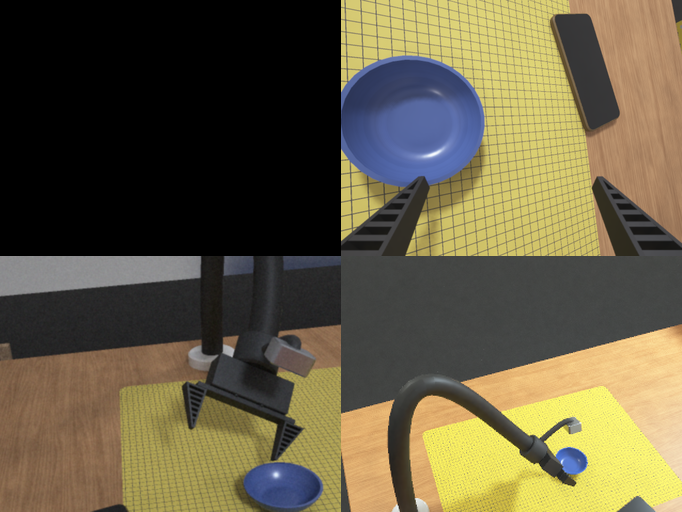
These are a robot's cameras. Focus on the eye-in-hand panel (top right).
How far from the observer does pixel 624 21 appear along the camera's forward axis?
11.51 inches

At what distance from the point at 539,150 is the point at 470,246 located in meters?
0.107

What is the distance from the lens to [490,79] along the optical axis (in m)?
0.172

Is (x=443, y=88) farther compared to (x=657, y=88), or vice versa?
(x=657, y=88)

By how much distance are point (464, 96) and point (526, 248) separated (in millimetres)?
152

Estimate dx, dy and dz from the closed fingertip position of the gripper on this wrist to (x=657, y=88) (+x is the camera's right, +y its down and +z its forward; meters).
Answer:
(0.260, -0.105, 0.206)

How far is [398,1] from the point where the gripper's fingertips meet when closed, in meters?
0.165

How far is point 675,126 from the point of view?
33.4 centimetres

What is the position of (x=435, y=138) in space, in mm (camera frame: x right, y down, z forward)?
(-60, 9, 140)

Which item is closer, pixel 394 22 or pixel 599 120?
pixel 394 22

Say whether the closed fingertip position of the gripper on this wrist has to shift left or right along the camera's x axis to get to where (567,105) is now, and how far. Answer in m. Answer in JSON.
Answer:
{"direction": "right", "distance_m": 0.067}

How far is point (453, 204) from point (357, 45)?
0.452ft

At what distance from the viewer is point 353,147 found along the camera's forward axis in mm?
105

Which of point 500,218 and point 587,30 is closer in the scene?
point 500,218

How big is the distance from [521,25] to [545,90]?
7.6 centimetres

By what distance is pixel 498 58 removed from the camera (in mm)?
179

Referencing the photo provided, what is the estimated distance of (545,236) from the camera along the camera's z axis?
0.595 feet

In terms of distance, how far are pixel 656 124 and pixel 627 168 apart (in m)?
0.114

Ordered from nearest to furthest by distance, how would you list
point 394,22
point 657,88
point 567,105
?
point 394,22 → point 567,105 → point 657,88

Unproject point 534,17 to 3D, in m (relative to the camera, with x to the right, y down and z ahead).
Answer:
(0.026, -0.127, 0.205)

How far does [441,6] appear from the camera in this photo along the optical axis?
0.158m

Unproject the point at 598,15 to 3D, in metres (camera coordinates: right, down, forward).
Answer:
(0.128, -0.165, 0.262)

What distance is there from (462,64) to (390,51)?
0.177ft

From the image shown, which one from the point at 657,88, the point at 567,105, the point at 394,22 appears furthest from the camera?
the point at 657,88

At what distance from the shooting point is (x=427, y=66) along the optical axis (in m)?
0.128

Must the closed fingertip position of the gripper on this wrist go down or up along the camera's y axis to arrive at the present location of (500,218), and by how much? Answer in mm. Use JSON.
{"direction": "down", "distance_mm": 48}

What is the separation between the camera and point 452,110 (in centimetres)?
14.8
